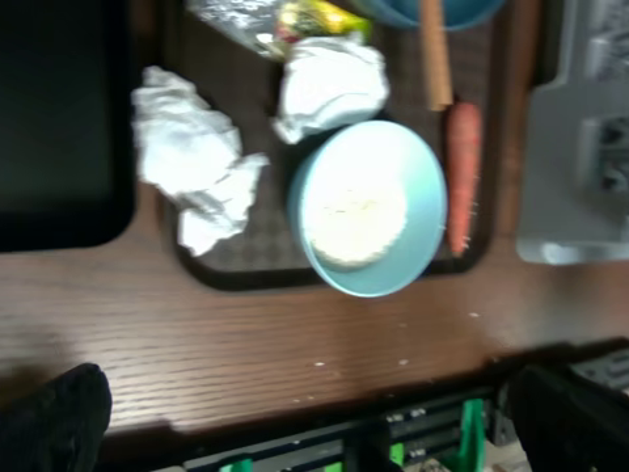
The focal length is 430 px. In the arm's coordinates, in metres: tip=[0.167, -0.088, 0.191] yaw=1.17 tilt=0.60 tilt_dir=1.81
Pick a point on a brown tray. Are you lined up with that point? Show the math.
Brown tray: at (257, 261)
Spot straight below the gripper: (154, 257)
Offset right in the image ≈ 0.069 m
Offset up in the image ≈ -0.008 m
Image right, in the arm's axes = (cos(yaw), sin(yaw)) = (cos(1.17), sin(1.17)) = (0.390, 0.921)
Image up, in the arm's axes = (-sin(yaw), cos(yaw)) = (-0.921, 0.390)
Move = offset right × image right + offset up × image up = 0.069 × (0.390, 0.921) + (-0.008) × (-0.921, 0.390) = (0.034, 0.060) m
Target = tip + move = (0.167, -0.088) + (0.034, 0.060) = (0.201, -0.028) m
Distance to move = √(0.034² + 0.060²) = 0.069 m
Lined up (within 0.02 m)? 0.069 ≥ 0.02, so no
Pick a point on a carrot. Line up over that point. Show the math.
Carrot: at (464, 113)
Spot straight below the gripper: (154, 257)
Offset right in the image ≈ 0.240 m
Offset up in the image ≈ 0.107 m
Image right, in the arm's axes = (cos(yaw), sin(yaw)) = (cos(1.17), sin(1.17)) = (0.390, 0.921)
Image up, in the arm's axes = (-sin(yaw), cos(yaw)) = (-0.921, 0.390)
Move = offset right × image right + offset up × image up = 0.240 × (0.390, 0.921) + 0.107 × (-0.921, 0.390) = (-0.005, 0.263) m
Target = tip + move = (0.167, -0.088) + (-0.005, 0.263) = (0.162, 0.175) m
Distance to move = √((-0.005)² + 0.263²) = 0.263 m
Already lined up (within 0.02 m)? 0.263 ≥ 0.02, so no
